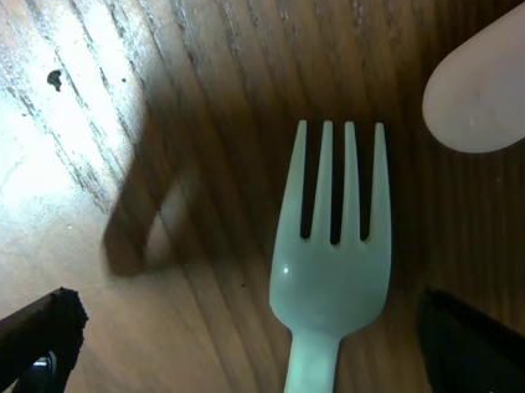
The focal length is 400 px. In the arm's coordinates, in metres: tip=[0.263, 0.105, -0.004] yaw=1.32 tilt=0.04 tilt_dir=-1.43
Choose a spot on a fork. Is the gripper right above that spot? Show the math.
Fork: at (329, 280)
Going straight down, the gripper lands at: (243, 287)
Offset right in the picture ~ 0.019 m
Offset up in the picture ~ 0.014 m
Picture right, in the arm's axes = (cos(yaw), sin(yaw)) = (cos(1.32), sin(1.32)) = (0.248, 0.969)
Picture up, in the arm's axes = (-sin(yaw), cos(yaw)) = (-0.969, 0.248)
Move = offset right * picture right + offset up * picture up = 0.019 * (0.248, 0.969) + 0.014 * (-0.969, 0.248) = (-0.009, 0.022) m
Goal = tip + move = (0.263, 0.105) + (-0.009, 0.022) = (0.254, 0.127) m
Length of the move = sqrt((-0.009)**2 + 0.022**2) = 0.024 m
Lined up (within 0.02 m)? 0.024 >= 0.02, so no
